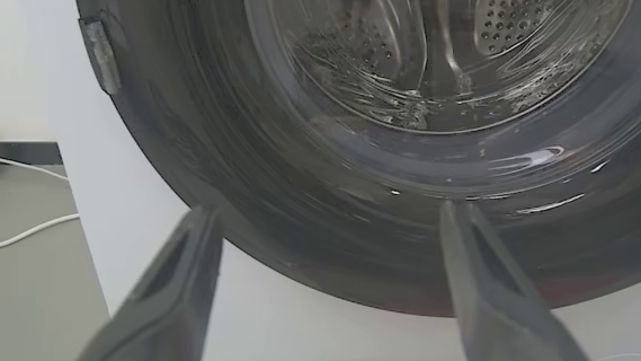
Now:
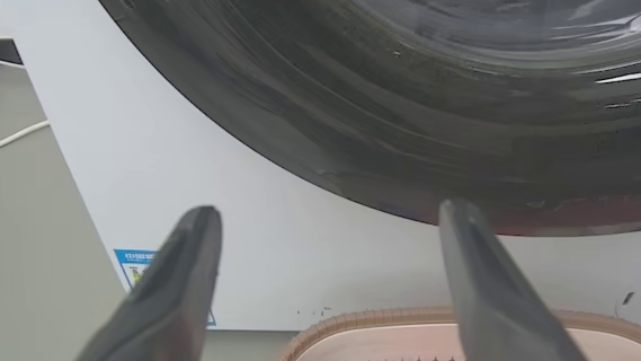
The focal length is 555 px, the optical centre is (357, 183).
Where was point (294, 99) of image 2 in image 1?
[285, 226]
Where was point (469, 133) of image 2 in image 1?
[420, 253]
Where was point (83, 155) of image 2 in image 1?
[110, 263]
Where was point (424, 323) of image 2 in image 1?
out of view
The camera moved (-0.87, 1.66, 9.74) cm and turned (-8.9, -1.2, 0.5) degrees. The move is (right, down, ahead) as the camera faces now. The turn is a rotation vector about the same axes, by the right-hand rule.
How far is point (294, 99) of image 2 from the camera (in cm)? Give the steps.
Match in image 1: (285, 226)
Lens distortion: small
Corrected for the turn = (285, 226) rotated by (8.9, 1.2, -0.5) degrees = (297, 140)
Disparity in y = 140 - 99 = 41 px
Pixels from centre = 140 - 183 = -43 px
Depth = (focal length * move down - pixels from centre * move ahead) / disparity = (555 * 1.66 - (-43) * 9.74) / 41 = (921.3 - (-418.82)) / 41 = 1340.12 / 41 = 32.7 cm
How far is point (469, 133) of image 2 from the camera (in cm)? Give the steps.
Match in image 1: (420, 253)
Lens distortion: small
Corrected for the turn = (420, 253) rotated by (8.9, 1.2, -0.5) degrees = (432, 166)
Disparity in x = 432 - 469 = -37 px
Pixels from centre = 432 - 357 = 75 px
Depth = (focal length * move right - pixels from centre * move ahead) / disparity = (555 * (-0.87) - 75 * 9.74) / (-37) = (-482.85 - 730.5) / (-37) = -1213.35 / (-37) = 32.8 cm
